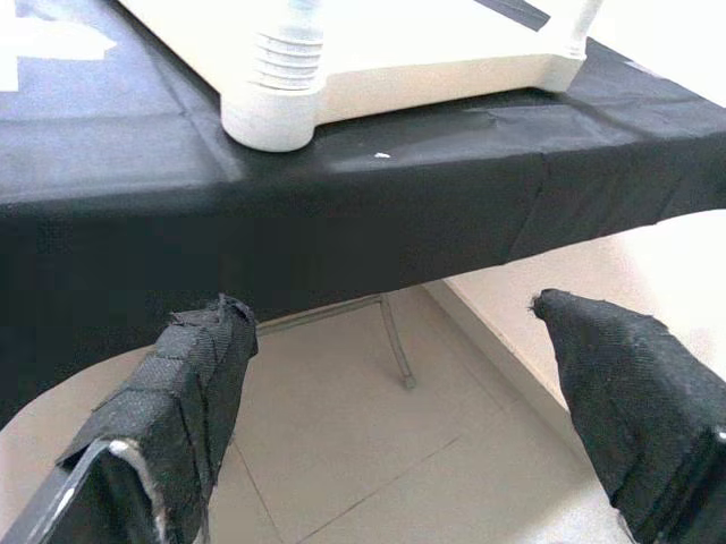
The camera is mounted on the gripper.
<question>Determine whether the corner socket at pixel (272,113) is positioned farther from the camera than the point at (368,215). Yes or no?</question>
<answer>no</answer>
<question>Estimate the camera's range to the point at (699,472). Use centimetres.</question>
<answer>6.2 centimetres</answer>
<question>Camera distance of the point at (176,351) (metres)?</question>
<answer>0.075 metres</answer>
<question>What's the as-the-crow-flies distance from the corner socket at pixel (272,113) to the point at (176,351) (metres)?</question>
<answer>0.186 metres</answer>
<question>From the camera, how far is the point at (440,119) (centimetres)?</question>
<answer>34.8 centimetres</answer>
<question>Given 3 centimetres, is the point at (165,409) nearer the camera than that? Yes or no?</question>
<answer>no</answer>
